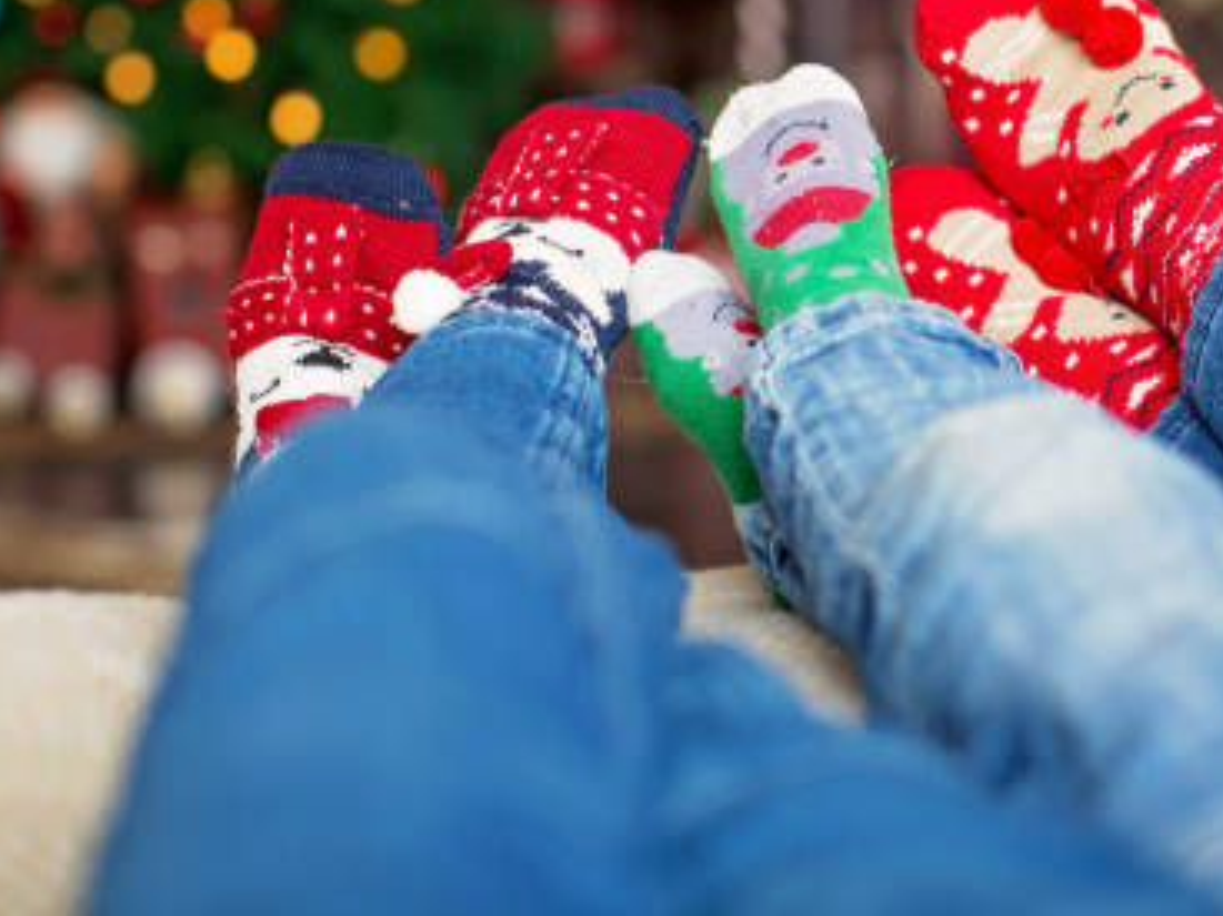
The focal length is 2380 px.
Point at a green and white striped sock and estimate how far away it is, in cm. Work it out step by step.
Pixel: (698, 358)
Edge pixels: (661, 251), (748, 504)
Apparent size = √((748 - 661)² + (504 - 251)²) = 268 px
True size ≈ 11.2 cm
Distance = focal length × true size / apparent size = 2380 × 11.2 / 268 = 99.5 cm
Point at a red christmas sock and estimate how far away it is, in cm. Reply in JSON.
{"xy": [1091, 108], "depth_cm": 112.7}
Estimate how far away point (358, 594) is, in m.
0.658
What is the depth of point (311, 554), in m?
0.671
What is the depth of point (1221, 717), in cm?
67.2
